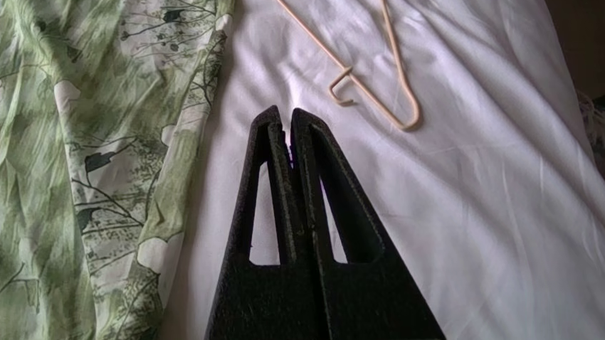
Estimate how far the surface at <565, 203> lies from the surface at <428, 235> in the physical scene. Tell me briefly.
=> Around 10.5 cm.
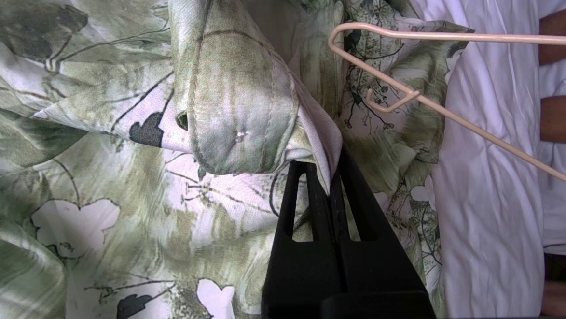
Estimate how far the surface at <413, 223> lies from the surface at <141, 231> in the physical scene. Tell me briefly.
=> Around 27.9 cm.
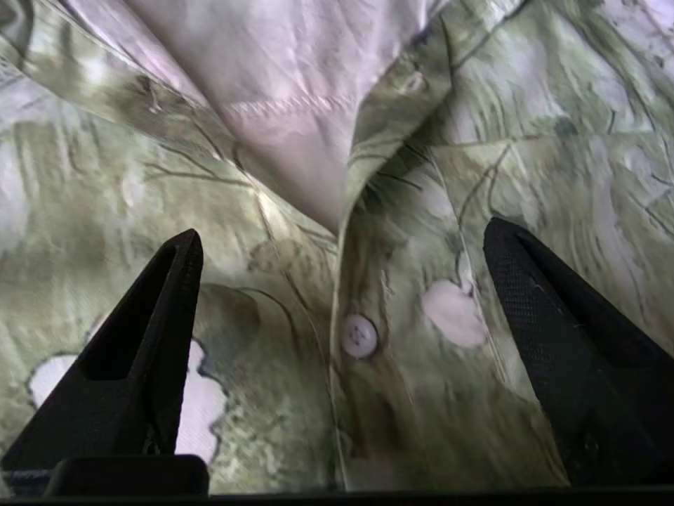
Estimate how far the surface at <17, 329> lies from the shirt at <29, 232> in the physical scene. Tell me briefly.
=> Around 3.2 cm.
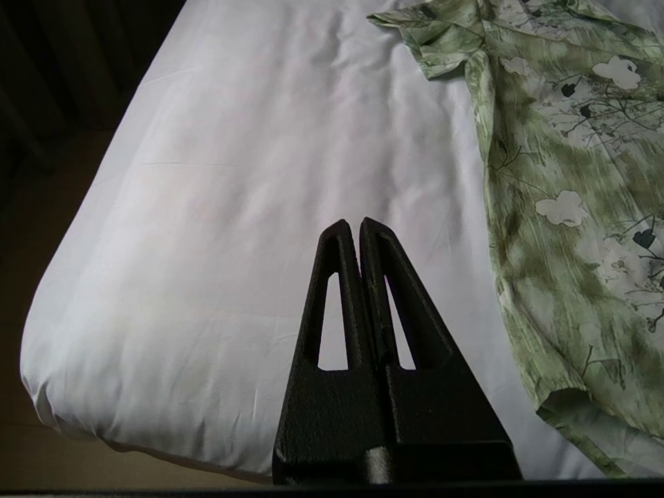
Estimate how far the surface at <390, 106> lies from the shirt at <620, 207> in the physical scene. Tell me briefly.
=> Around 24.2 cm.
